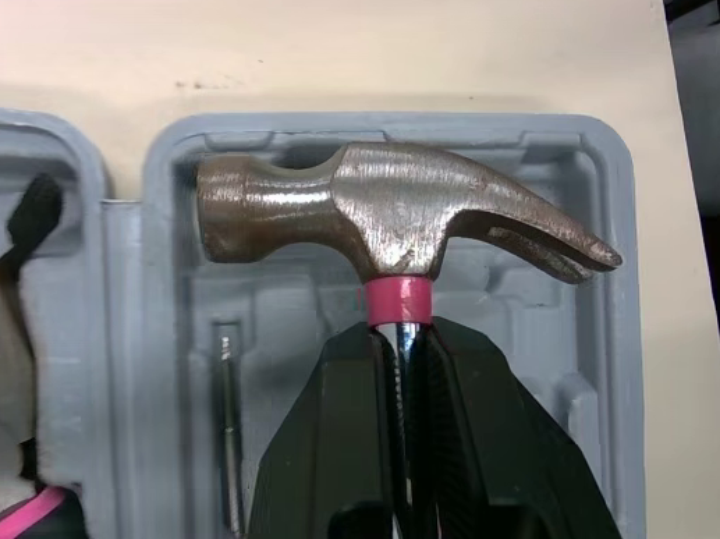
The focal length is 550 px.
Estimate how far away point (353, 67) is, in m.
0.159
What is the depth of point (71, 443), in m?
0.135
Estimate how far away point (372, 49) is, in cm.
15.9
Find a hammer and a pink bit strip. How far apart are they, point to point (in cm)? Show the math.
Hammer: at (386, 204), depth ≈ 9.7 cm
Pink bit strip: at (396, 298), depth ≈ 9.7 cm
Gap across the image ≈ 1.7 cm
Depth gap = 9.7 - 9.7 = 0.0 cm
Distance = sqrt(gap across the image^2 + depth gap^2) = sqrt(1.7^2 + 0.0^2) = 1.7 cm
